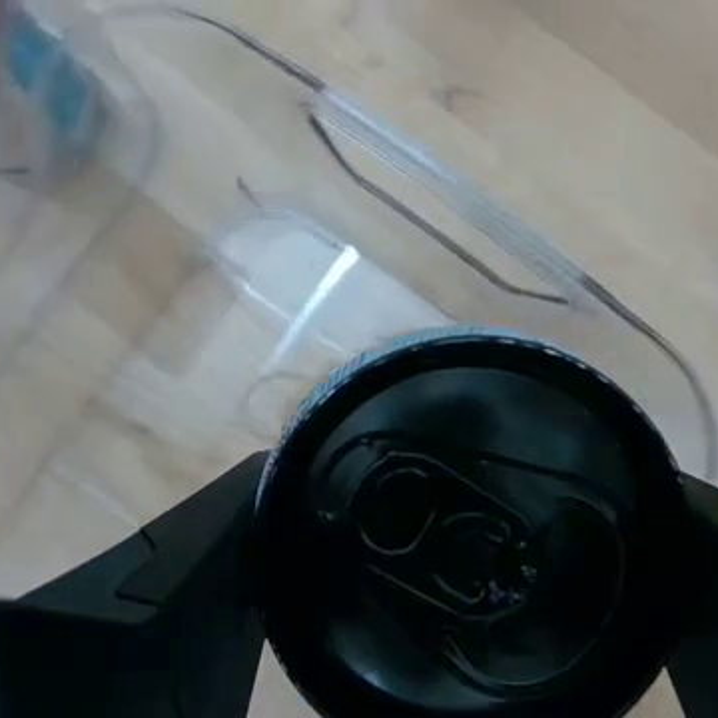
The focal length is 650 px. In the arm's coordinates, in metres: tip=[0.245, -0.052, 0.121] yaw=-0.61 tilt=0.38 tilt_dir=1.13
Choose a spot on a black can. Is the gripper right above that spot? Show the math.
Black can: pixel (467, 523)
Spot straight below the gripper: (457, 471)
Gap right in the picture ≈ 0.000 m
Gap up in the picture ≈ -0.002 m
Picture right, in the arm's axes = (cos(yaw), sin(yaw)) = (cos(-0.61), sin(-0.61)) = (0.820, -0.573)
Picture up, in the arm's axes = (-sin(yaw), cos(yaw)) = (0.573, 0.820)
Move = gap right × picture right + gap up × picture up = 0.000 × (0.820, -0.573) + (-0.002) × (0.573, 0.820) = (-0.001, -0.002) m
Goal = tip + move = (0.245, -0.052) + (-0.001, -0.002) = (0.244, -0.054) m
Distance to move = √((-0.001)² + (-0.002)²) = 0.002 m
Lined up (within 0.02 m)? 0.002 < 0.02, so yes
